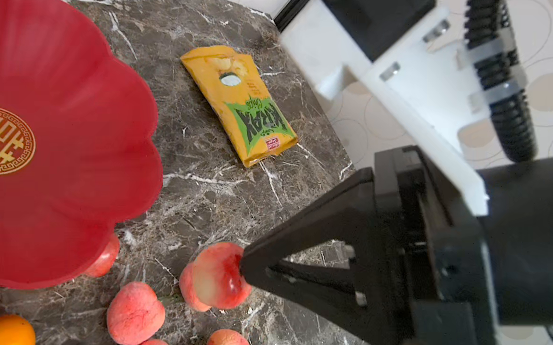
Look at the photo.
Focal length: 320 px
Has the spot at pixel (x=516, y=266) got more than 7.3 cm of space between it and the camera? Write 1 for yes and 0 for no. 1
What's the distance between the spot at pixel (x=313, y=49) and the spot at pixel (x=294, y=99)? Approximately 53.6 cm.
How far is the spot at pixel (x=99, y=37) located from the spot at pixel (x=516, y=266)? roughly 34.2 cm
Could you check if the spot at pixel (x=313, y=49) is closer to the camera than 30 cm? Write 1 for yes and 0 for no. 1
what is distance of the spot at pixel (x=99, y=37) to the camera It's about 29.1 cm away.
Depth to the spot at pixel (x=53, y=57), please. That's 28.1 cm.
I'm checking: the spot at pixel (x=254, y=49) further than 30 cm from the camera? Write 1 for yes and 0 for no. 1
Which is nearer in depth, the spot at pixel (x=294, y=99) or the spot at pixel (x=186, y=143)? The closer one is the spot at pixel (x=186, y=143).
